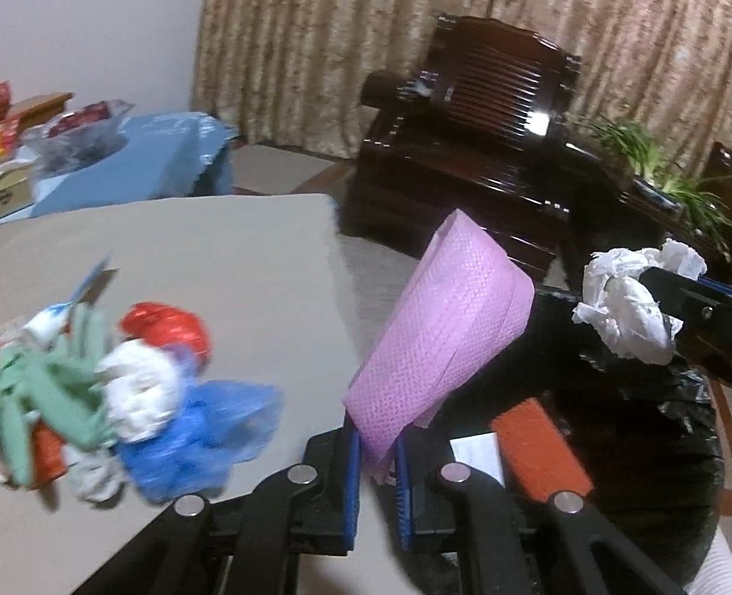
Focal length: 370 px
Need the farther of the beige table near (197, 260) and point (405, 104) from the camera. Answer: Point (405, 104)
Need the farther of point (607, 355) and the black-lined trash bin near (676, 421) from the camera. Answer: Point (607, 355)
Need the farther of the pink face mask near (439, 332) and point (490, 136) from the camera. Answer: Point (490, 136)
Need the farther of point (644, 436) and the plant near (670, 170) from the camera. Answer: The plant near (670, 170)
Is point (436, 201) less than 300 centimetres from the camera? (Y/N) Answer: Y
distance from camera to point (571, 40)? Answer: 1.259 metres
